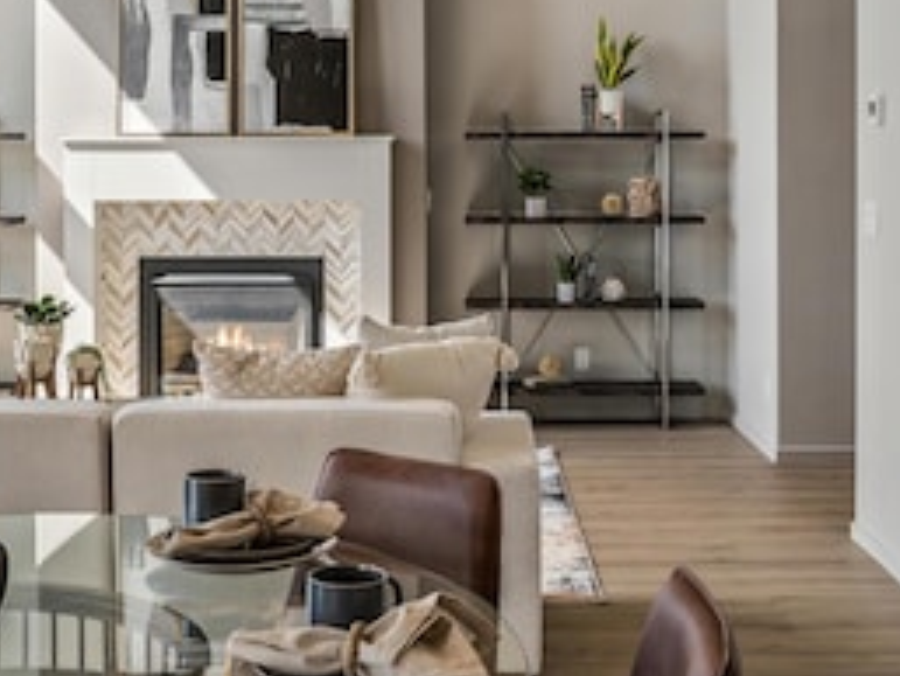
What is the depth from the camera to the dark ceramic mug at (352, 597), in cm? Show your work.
Edges: (304, 596), (399, 596)
Actual size parallel to the image plane ~ 10.8 cm
Size in the image = 399 - 304 = 95 px
Focal length ~ 1580 px
Depth = focal length * actual size / size in the image = 1580 * 10.8 / 95 = 179.6 cm
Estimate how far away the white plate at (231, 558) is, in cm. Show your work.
Edges: (149, 549), (323, 549)
Actual size parallel to the image plane ~ 24.6 cm
Size in the image = 323 - 149 = 174 px
Depth = focal length * actual size / size in the image = 1580 * 24.6 / 174 = 223.4 cm
